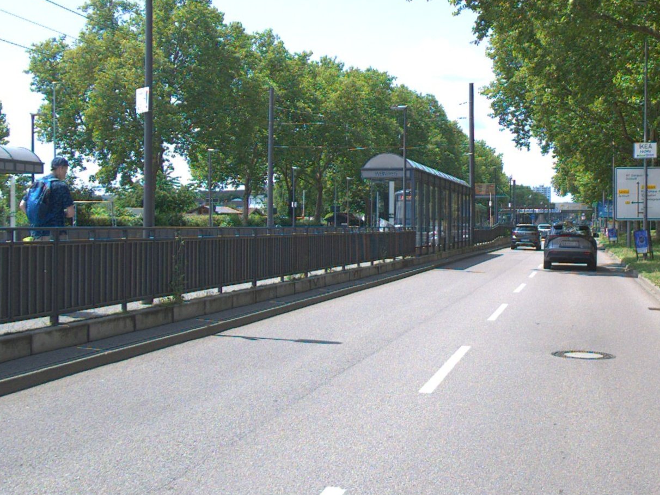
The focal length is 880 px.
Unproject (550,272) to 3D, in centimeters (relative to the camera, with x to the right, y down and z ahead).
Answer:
(725, 80, 2844)

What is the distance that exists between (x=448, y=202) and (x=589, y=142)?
25.7 m

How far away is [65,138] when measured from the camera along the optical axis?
64.4 metres

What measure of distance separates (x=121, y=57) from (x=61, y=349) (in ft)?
186

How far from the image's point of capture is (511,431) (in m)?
6.67

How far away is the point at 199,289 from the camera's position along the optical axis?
41.7 ft

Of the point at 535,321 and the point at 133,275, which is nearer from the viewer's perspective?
the point at 133,275

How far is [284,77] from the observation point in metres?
78.8

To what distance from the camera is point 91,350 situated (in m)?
9.33

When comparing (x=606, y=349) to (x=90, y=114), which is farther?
(x=90, y=114)

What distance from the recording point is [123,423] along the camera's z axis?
672 centimetres

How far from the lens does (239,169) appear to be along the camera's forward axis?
7767 cm

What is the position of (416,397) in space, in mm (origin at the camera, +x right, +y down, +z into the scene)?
(774, 1269, 7825)

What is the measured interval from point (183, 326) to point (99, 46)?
52062 mm

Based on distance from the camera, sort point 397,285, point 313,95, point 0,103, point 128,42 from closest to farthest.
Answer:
point 397,285 → point 0,103 → point 128,42 → point 313,95

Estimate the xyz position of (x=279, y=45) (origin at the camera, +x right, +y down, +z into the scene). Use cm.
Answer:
(-455, -1745, 7994)

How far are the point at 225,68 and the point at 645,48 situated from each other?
3659 cm

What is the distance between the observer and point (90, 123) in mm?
56846

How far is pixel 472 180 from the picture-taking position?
4846 cm

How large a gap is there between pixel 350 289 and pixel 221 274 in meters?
5.25

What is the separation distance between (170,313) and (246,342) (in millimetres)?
1120

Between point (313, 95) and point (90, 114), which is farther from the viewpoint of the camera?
point (313, 95)

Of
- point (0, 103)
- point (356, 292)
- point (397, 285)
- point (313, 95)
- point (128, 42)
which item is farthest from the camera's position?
point (313, 95)
